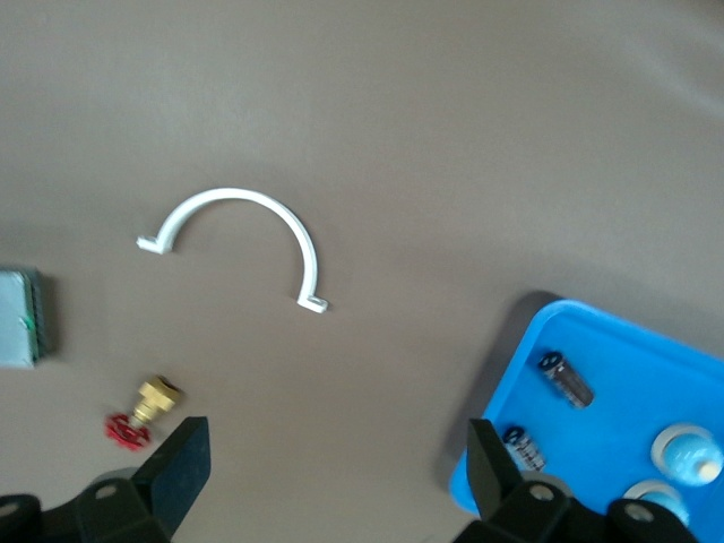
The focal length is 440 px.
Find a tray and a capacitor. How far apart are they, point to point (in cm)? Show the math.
Tray: pixel (652, 384), depth ≈ 48.7 cm
Capacitor: pixel (554, 364), depth ≈ 45.5 cm
Gap in the image plane ≈ 12.7 cm
Depth gap = 48.7 − 45.5 = 3.2 cm
Total distance = √(gap in the image plane² + depth gap²) = √(12.7² + 3.2²) = 13.1 cm
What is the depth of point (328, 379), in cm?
48.9
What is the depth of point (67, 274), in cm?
46.7
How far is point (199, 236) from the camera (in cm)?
45.9
